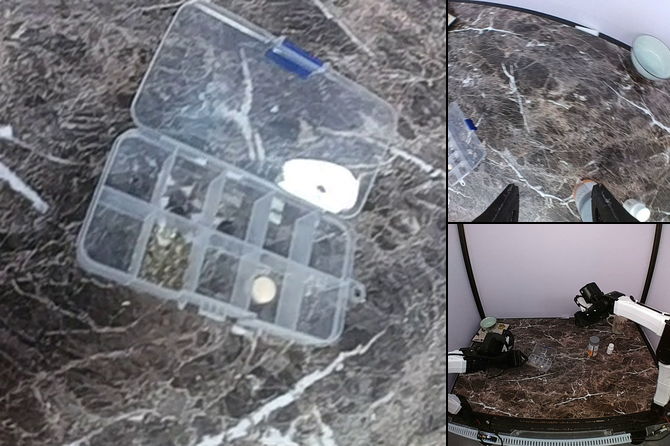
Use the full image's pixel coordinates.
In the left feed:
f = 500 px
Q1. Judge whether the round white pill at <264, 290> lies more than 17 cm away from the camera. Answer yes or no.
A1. yes

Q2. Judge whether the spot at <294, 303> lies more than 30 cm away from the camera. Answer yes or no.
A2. no

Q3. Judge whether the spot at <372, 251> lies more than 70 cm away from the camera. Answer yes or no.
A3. no

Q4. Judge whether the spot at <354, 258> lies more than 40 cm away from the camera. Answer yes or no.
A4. no

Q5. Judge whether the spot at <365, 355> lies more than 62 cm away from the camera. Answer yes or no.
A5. no

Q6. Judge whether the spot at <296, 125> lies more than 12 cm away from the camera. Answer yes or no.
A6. yes

